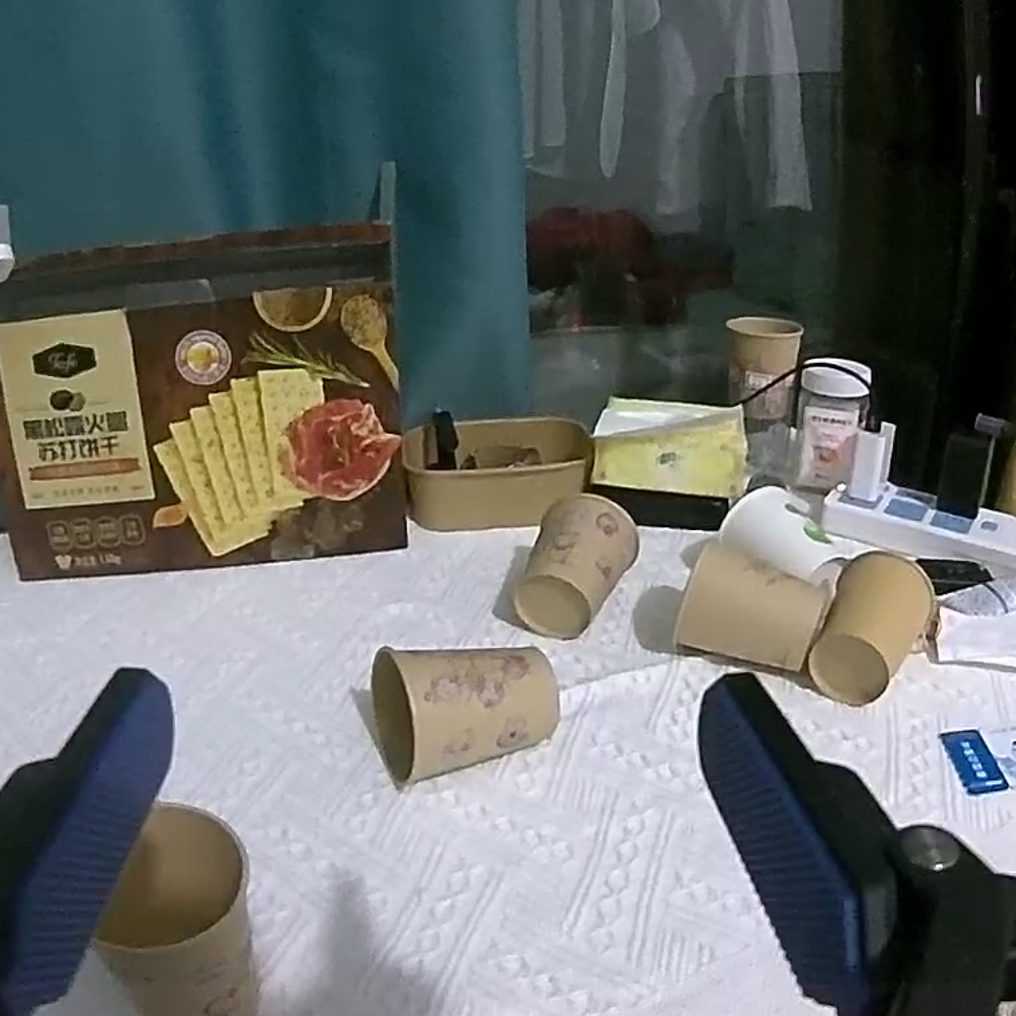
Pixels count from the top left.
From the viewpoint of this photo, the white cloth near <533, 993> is 11.0 in away.
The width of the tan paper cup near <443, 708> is 2.3 in.
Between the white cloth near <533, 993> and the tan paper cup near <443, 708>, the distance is 5.7 in.
